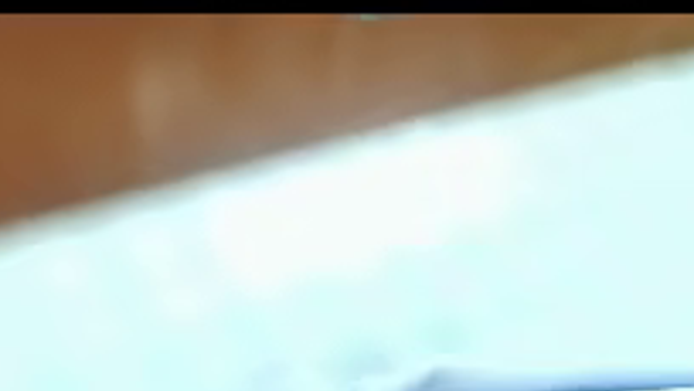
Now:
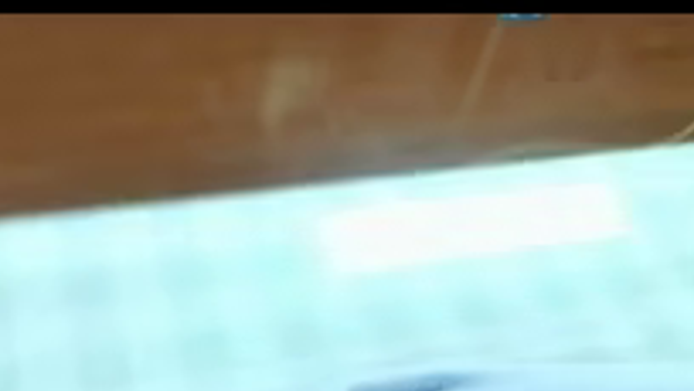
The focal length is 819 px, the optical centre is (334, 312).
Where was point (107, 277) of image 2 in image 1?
out of view
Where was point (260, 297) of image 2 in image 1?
[104, 341]
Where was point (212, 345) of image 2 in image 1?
out of view
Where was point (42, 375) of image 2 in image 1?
out of view
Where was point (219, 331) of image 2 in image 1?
[67, 383]
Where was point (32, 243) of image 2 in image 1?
out of view
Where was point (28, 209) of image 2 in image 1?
out of view
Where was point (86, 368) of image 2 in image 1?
out of view
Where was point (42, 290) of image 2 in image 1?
out of view
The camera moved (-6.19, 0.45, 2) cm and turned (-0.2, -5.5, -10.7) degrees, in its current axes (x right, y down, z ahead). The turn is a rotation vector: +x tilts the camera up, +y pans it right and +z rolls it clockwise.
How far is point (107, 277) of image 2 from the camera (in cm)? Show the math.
In image 1: out of view, so can't triangulate
Estimated depth ≈ 62.5 cm
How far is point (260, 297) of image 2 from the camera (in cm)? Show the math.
In image 1: (104, 341)
Lens distortion: small
Corrected for the turn = (104, 341) rotated by (0.2, 5.5, 10.7) degrees = (185, 303)
Parallax in x = 185 - 260 = -75 px
Pixels from centre = 185 - 334 = -149 px
Depth = (focal length × move right - pixels from centre × move ahead) / parallax = (819 × (-6.19) - (-149) × 2) / (-75) = (-5069.61 - (-298)) / (-75) = -4771.61 / (-75) = 63.6 cm
